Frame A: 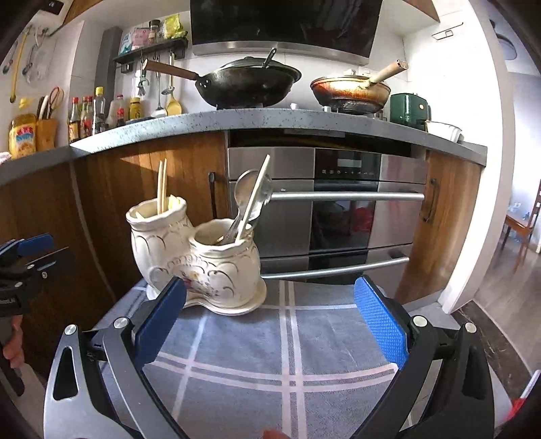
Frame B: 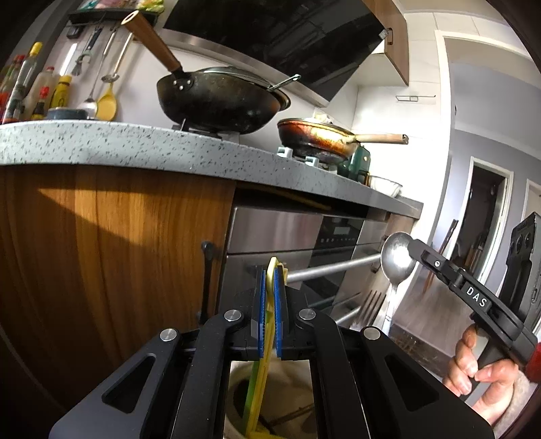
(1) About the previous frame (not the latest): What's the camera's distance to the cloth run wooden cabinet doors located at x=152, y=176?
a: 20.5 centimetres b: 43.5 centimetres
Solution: b
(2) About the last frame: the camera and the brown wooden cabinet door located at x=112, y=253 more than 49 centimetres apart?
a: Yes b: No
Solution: b
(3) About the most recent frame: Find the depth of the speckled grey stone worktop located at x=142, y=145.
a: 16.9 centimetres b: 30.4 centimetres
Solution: a
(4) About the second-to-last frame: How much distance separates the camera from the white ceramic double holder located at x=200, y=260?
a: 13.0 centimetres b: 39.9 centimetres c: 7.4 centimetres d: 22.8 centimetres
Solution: d
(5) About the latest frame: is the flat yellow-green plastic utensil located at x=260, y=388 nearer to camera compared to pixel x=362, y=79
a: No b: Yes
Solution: b
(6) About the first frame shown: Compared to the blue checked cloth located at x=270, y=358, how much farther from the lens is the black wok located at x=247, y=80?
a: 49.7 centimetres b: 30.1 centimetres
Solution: b
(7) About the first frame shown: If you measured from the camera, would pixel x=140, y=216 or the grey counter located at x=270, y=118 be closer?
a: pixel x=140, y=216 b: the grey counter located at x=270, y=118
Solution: a
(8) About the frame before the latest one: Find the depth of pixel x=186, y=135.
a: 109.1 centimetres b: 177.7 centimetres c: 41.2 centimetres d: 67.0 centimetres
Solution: c
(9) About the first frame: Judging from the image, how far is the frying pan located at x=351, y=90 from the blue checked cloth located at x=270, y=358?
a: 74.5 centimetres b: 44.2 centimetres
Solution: a
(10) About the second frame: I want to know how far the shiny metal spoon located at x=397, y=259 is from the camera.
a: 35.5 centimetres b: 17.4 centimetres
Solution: b
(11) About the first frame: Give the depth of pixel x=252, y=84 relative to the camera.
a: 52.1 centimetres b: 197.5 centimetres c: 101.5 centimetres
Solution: a
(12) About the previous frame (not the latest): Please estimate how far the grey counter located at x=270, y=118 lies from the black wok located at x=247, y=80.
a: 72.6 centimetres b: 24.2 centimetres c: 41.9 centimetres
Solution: b
